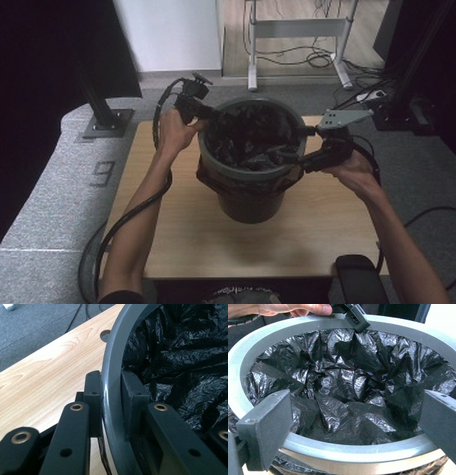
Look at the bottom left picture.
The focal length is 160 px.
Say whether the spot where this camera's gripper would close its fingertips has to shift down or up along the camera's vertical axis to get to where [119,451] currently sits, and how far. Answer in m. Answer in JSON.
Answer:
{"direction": "down", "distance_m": 0.039}

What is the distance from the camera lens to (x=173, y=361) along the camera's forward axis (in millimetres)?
199

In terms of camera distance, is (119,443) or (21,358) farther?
(21,358)

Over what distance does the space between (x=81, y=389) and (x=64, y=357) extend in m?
0.106

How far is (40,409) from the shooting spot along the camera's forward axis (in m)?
0.348

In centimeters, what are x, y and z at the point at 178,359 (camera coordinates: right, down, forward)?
(7.9, -3.7, 19.8)

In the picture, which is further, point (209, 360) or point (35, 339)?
point (35, 339)

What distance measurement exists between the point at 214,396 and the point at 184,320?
0.100 meters

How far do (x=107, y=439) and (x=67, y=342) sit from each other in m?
0.400

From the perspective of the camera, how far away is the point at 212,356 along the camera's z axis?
19.3 centimetres

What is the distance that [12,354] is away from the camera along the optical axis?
42.36 inches

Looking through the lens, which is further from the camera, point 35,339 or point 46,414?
point 35,339

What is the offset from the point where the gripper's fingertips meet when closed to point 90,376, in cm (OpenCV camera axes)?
(-1.1, -0.4, -0.5)

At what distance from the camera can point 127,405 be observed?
0.280 feet

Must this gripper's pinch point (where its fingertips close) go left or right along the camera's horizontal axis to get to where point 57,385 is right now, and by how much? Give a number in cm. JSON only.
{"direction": "left", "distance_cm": 13.8}

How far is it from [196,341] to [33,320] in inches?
54.86

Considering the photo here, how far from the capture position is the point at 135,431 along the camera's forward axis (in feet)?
0.285

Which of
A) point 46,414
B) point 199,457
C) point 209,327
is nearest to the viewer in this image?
point 199,457

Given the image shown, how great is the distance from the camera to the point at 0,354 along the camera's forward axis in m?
1.065

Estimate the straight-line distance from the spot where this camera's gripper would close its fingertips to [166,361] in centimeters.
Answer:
11.9

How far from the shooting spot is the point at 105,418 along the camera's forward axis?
0.092 m

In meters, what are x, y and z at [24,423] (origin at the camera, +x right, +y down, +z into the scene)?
(-0.203, 0.076, 0.331)

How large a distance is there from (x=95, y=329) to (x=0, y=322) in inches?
46.50

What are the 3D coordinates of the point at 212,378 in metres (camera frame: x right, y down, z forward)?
(0.122, -0.014, 0.201)

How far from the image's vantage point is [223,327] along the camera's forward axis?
0.183m

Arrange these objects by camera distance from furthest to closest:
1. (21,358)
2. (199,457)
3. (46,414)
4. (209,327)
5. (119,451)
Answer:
(21,358) > (46,414) > (209,327) > (119,451) > (199,457)

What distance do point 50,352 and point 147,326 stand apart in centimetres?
32.3
